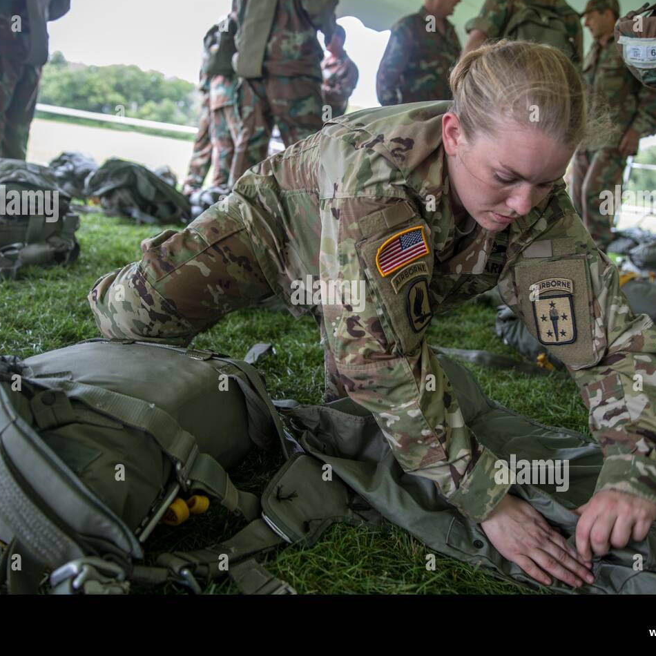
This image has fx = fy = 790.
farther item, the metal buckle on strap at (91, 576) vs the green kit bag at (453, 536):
the green kit bag
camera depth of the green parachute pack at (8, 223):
236.0 cm
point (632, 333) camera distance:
120.1 cm
